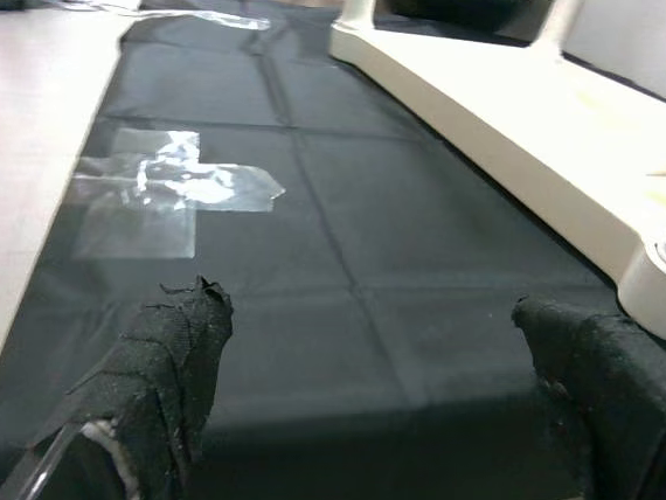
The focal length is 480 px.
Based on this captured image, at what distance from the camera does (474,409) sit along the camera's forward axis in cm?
18.8

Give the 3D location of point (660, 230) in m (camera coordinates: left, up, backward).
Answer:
(-0.205, 0.012, -0.292)

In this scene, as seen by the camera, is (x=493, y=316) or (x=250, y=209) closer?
(x=493, y=316)

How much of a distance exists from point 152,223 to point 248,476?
138mm

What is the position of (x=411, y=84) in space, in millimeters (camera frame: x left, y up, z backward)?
(-82, 170, -490)

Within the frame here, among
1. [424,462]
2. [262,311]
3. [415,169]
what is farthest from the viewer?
[415,169]

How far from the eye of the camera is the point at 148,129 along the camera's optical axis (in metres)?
0.337

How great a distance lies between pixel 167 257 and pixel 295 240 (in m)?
0.067

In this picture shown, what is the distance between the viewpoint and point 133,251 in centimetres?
23.0

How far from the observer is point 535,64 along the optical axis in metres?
0.693

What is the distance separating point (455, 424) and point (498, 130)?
0.923 feet

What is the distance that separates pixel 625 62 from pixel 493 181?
0.710 meters

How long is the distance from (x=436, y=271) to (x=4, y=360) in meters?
0.197

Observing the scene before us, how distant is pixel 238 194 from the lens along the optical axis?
11.40 inches

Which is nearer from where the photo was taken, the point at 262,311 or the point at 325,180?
the point at 262,311

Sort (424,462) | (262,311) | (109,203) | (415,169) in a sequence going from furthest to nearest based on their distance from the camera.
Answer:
(415,169) > (109,203) > (262,311) > (424,462)

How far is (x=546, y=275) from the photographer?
280 millimetres

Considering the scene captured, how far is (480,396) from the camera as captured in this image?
0.194 metres

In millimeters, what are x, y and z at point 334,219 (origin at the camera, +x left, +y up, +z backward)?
(-1, 18, -288)

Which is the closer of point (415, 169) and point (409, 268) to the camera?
point (409, 268)

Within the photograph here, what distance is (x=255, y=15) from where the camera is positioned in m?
0.705

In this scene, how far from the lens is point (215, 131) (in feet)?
1.161

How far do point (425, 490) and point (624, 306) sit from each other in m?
0.161
